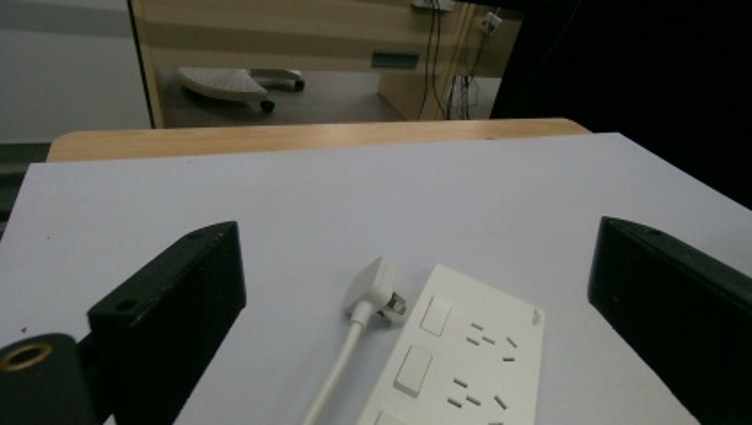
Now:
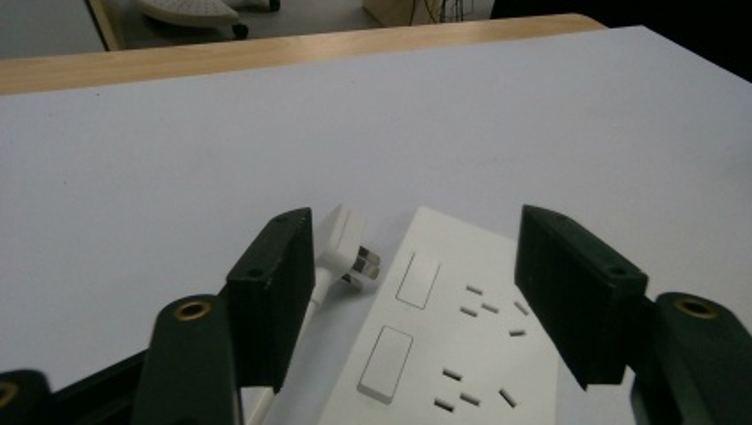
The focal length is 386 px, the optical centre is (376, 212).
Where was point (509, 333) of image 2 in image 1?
[502, 359]
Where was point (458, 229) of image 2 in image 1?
[465, 282]
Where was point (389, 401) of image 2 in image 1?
[416, 395]
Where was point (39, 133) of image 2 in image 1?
[148, 189]
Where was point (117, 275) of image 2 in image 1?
hidden
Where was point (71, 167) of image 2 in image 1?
[173, 215]
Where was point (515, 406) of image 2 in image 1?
[506, 408]
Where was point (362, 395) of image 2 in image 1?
[397, 390]
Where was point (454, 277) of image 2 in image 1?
[463, 316]
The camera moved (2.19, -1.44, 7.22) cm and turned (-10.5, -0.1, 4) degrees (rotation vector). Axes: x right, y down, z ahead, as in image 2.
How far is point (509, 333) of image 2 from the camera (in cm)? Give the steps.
Match in image 1: (502, 359)
Lens distortion: small
Corrected for the turn = (502, 359) rotated by (10.5, 0.1, -4) degrees = (504, 274)
Disparity in y = 274 - 333 = -59 px
Pixels from centre = 274 - 212 = 62 px
Depth = (focal length * move down - pixels from centre * move ahead) / disparity = (386 * (-1.44) - 62 * 7.22) / (-59) = (-555.84 - 447.64) / (-59) = -1003.48 / (-59) = 17.0 cm
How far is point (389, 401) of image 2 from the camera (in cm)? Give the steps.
Match in image 1: (416, 395)
Lens distortion: small
Corrected for the turn = (416, 395) rotated by (10.5, 0.1, -4) degrees = (424, 312)
Disparity in y = 312 - 401 = -89 px
Pixels from centre = 312 - 212 = 100 px
Depth = (focal length * move down - pixels from centre * move ahead) / disparity = (386 * (-1.44) - 100 * 7.22) / (-89) = (-555.84 - 722) / (-89) = -1277.84 / (-89) = 14.4 cm
